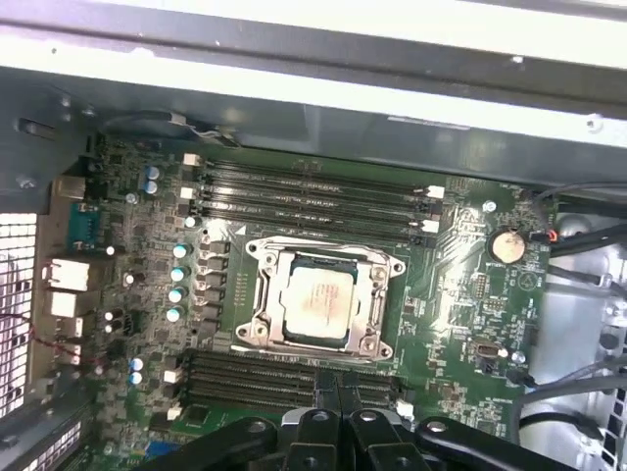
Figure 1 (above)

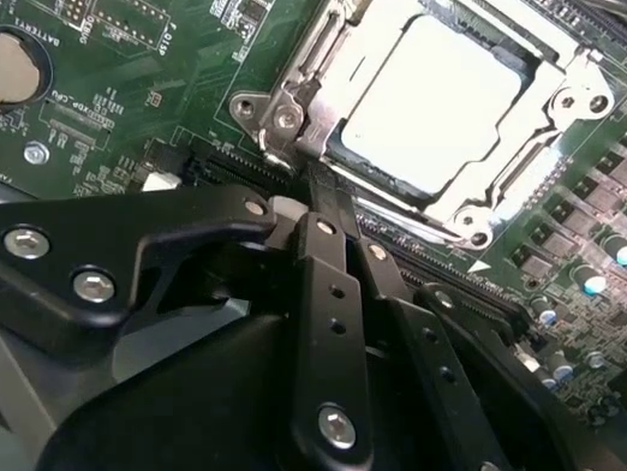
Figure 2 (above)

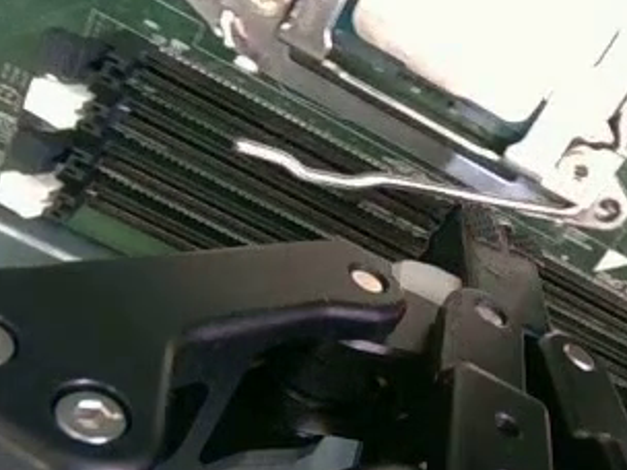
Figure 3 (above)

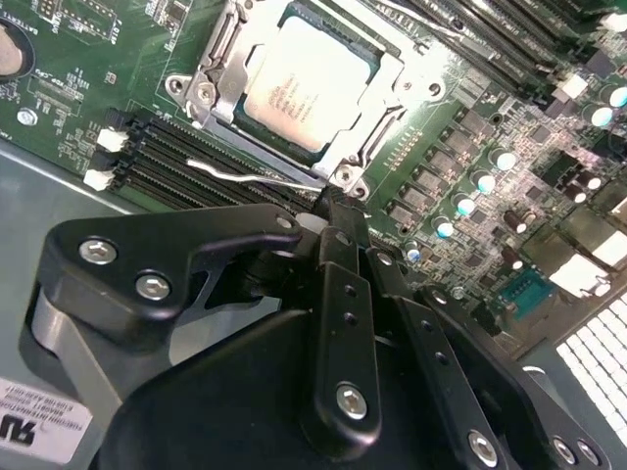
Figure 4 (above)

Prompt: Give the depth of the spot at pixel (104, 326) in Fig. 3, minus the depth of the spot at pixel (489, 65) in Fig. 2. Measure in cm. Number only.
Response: -5

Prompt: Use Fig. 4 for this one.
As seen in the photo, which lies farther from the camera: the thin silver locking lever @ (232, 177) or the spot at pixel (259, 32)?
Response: thin silver locking lever @ (232, 177)

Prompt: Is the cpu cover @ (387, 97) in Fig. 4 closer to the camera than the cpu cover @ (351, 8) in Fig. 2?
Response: nope

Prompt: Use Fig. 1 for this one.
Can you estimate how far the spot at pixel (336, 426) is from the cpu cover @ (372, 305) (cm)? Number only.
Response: 14

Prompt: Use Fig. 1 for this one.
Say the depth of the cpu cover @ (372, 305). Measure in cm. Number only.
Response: 25

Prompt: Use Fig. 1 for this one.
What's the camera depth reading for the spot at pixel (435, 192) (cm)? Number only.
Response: 23

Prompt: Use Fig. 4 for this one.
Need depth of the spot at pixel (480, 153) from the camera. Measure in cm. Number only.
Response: 18

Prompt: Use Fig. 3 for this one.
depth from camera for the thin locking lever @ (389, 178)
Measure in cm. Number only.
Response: 17

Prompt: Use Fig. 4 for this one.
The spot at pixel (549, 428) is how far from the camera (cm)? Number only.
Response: 8

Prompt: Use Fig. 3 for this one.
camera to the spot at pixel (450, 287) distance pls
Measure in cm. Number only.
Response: 13

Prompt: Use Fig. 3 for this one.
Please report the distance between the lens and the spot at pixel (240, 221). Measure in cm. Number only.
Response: 18

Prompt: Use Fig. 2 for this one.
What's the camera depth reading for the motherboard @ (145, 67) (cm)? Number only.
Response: 14

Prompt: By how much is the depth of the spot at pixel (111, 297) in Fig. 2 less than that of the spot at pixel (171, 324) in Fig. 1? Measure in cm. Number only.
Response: 19

